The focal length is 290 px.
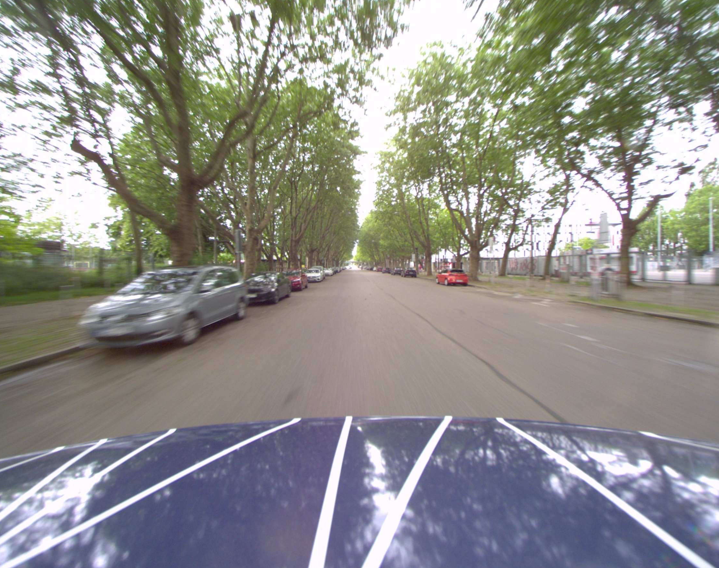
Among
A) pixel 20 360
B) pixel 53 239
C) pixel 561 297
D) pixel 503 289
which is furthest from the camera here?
pixel 53 239

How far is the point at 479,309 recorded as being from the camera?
37.4 feet

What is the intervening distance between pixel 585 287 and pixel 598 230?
450 inches

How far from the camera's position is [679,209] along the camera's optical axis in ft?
212

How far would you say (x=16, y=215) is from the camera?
1892cm

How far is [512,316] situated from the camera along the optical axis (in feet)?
32.8

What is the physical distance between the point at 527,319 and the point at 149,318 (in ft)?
33.3

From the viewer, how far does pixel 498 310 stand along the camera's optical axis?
11.3m

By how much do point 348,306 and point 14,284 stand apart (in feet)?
50.5

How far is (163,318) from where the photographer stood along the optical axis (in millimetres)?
5529

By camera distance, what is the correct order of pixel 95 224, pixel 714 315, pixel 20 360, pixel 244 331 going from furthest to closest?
pixel 95 224, pixel 714 315, pixel 244 331, pixel 20 360

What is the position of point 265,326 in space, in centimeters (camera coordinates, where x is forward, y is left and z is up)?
(853, 277, -122)

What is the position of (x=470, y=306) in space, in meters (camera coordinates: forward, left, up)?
(12.28, -4.50, -0.90)

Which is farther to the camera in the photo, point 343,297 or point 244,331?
point 343,297

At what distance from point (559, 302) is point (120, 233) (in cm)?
5166

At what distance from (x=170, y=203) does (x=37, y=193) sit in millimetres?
12755

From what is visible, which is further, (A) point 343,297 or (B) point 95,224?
(B) point 95,224

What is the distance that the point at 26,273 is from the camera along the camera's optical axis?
15.5 meters

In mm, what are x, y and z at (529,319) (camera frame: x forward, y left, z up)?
(9552, -5343, -1098)

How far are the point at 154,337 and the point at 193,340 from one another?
984 mm

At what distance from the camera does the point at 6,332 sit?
7.07m

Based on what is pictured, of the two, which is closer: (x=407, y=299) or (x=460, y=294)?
(x=407, y=299)

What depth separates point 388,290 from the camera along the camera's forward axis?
19.7 meters
